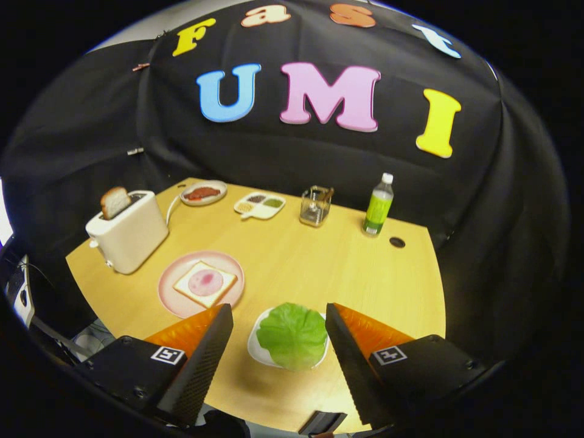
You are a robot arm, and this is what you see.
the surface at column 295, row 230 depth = 0.579 m
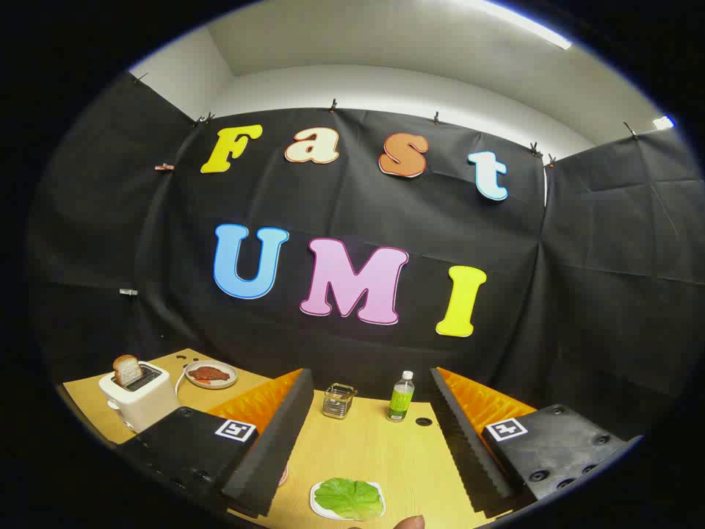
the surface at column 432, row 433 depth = 0.486 m
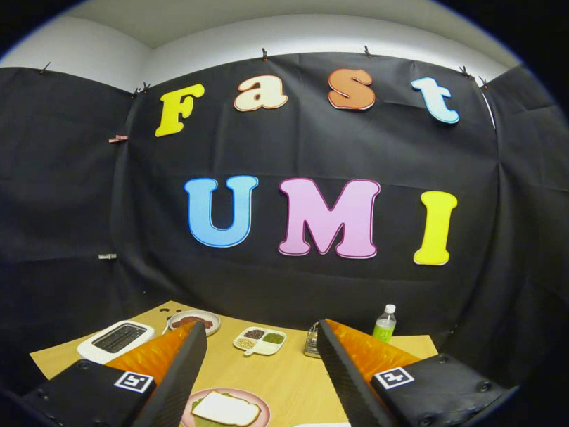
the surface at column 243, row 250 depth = 0.846 m
